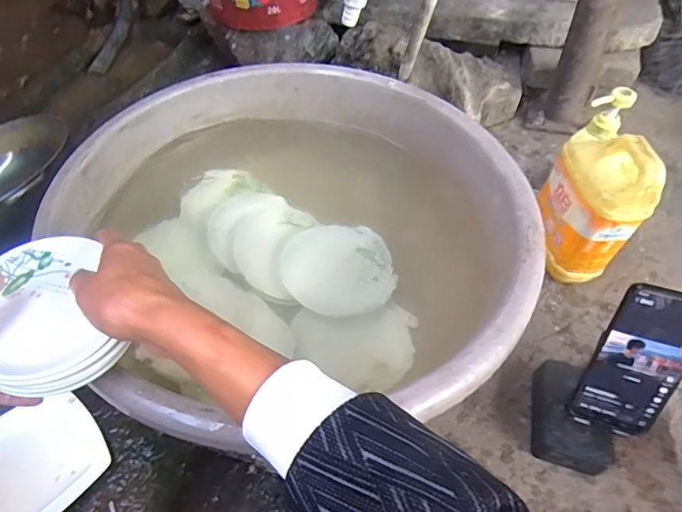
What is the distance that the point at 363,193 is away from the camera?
75.6 centimetres

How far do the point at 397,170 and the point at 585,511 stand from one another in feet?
1.58

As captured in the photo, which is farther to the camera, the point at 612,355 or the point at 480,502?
the point at 612,355

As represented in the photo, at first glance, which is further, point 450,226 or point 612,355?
point 450,226

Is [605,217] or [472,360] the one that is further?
[605,217]

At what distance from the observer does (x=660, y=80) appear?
129.9 centimetres

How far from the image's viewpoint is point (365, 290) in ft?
2.14

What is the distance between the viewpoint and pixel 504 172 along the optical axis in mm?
608

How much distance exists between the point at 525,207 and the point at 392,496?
40.4cm

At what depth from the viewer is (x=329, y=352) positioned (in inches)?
24.54

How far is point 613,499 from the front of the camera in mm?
606

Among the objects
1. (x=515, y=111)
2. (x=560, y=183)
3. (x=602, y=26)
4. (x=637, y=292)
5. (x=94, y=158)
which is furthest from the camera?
(x=515, y=111)

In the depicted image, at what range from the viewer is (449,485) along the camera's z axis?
0.25 metres

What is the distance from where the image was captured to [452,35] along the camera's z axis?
1185 mm

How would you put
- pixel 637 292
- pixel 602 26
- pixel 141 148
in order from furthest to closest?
pixel 602 26, pixel 141 148, pixel 637 292

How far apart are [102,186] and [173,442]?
39.2 cm

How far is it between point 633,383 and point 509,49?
3.257ft

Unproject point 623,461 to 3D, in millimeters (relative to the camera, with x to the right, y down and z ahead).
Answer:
(334, 248, 636)

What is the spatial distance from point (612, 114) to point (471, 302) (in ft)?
1.05

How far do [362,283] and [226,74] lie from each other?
0.37 metres

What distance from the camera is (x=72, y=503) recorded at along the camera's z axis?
624 millimetres

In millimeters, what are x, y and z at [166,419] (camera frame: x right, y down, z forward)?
(-146, 137, 384)

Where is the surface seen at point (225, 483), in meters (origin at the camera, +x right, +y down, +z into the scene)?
(-0.162, 0.316, 0.648)
